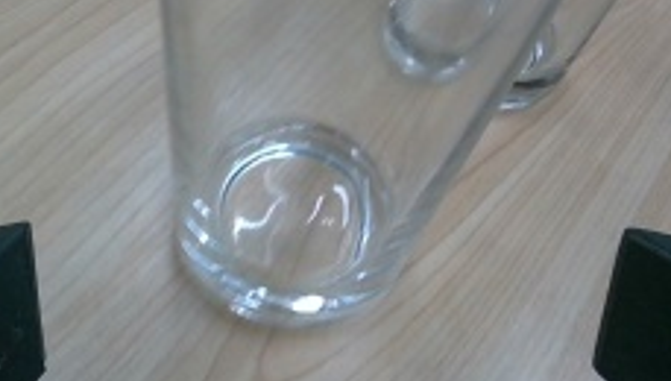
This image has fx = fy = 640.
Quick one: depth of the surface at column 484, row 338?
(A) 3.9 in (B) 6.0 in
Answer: B
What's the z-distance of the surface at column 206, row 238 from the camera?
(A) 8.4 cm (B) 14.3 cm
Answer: B
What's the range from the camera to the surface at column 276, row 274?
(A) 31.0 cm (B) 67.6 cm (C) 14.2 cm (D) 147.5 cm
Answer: C
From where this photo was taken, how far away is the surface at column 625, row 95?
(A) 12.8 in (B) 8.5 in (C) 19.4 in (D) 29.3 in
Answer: B
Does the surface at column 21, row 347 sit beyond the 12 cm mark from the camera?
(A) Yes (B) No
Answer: B
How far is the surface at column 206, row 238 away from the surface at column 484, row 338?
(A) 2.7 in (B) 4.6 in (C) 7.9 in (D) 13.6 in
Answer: A
